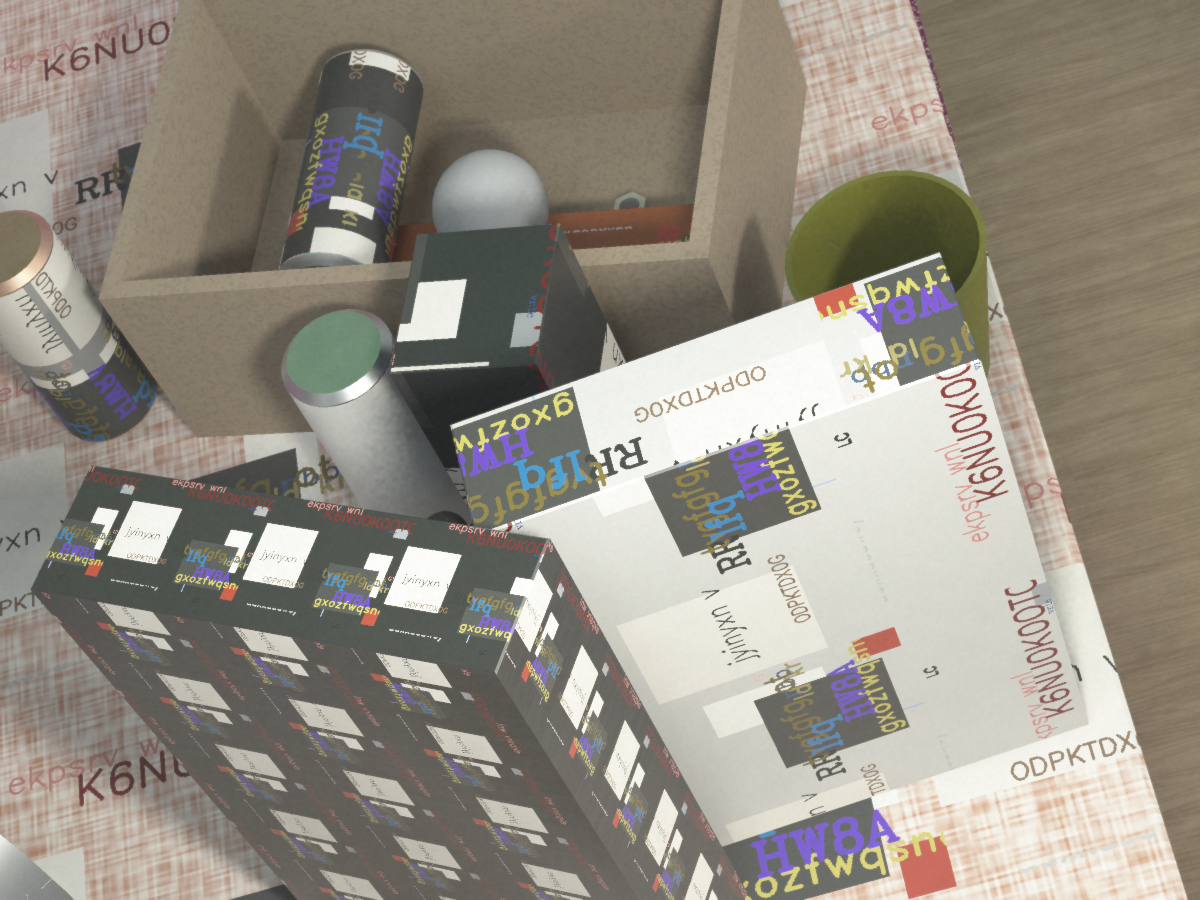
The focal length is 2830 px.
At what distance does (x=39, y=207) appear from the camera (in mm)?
1564

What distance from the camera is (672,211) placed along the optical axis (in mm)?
1379

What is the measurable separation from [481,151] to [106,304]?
0.194 metres

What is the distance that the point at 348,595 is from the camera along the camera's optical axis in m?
0.991

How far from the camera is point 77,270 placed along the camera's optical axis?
4.545ft

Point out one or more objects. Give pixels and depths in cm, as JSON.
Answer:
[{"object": "ball", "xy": [489, 193], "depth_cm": 134.7}, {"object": "can", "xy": [366, 416], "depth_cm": 126.5}]

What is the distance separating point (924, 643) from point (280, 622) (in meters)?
0.279

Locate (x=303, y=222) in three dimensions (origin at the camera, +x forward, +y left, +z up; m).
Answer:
(1.380, 0.144, 0.111)

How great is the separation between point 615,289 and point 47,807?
0.365 m

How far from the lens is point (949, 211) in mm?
1287

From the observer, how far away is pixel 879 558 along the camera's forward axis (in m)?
1.078

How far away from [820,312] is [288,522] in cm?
20.6

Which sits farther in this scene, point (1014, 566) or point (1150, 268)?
point (1150, 268)

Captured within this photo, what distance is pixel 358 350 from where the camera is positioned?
1.263m

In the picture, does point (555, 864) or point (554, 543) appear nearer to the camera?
point (554, 543)

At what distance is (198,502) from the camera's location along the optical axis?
3.388 ft

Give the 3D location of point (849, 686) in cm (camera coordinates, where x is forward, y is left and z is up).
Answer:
(114.6, -10.1, -9.6)

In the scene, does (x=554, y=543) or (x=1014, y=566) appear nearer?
(x=554, y=543)
